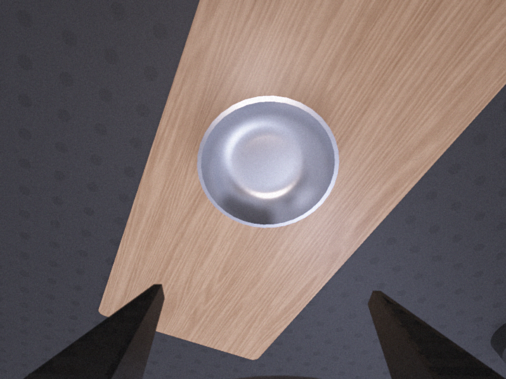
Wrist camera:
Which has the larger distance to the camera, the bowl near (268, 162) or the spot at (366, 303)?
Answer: the spot at (366, 303)
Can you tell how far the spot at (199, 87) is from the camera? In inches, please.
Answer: 7.4 in
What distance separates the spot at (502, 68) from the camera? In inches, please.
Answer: 7.1 in
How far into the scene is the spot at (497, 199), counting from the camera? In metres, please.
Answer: 0.230 m
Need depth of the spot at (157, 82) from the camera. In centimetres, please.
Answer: 18.8 cm
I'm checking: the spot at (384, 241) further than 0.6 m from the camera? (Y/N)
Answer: N
